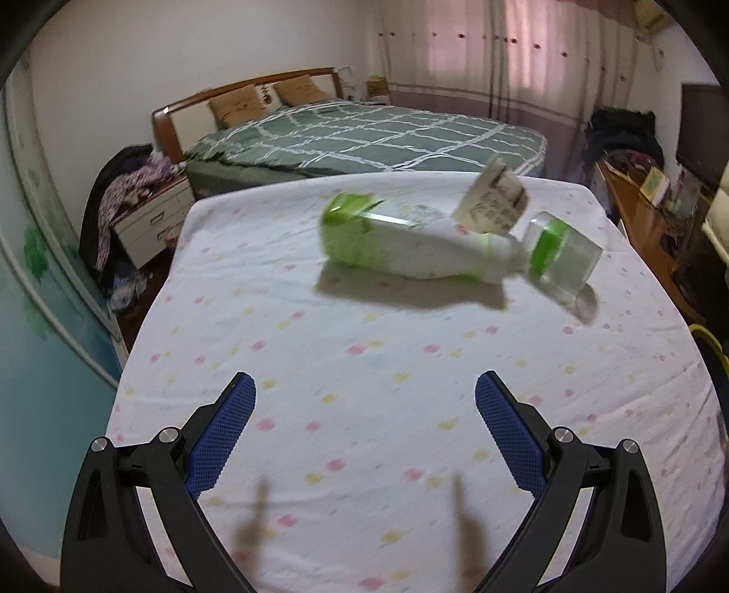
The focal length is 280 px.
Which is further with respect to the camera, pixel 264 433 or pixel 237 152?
pixel 237 152

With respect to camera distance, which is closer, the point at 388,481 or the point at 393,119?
the point at 388,481

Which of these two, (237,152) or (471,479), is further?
(237,152)

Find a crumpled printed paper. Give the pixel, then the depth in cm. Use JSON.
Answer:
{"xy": [495, 201], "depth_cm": 21.4}

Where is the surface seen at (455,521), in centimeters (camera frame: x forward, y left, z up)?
(10.6, -4.9, -11.5)

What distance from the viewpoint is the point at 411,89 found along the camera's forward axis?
252.5 cm

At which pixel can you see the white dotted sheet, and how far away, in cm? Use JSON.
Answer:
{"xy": [365, 388], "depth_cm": 16.7}

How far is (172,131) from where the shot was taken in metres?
1.415

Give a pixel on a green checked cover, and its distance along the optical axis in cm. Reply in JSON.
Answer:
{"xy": [365, 132], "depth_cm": 137.7}

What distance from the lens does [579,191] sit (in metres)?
0.319

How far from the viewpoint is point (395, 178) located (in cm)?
33.1

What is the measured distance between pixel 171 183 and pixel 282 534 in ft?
6.503

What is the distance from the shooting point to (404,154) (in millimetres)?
1024

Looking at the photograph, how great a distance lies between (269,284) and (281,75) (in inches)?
106.55

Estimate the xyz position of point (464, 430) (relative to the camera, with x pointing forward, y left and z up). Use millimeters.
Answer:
(142, -60, -76)

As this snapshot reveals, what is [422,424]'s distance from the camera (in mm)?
148

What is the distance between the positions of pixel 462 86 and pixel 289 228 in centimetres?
309.4

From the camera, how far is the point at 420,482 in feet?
0.407

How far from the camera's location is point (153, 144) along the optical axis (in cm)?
139.2

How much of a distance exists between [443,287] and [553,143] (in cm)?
289.5

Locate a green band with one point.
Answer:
(546, 247)
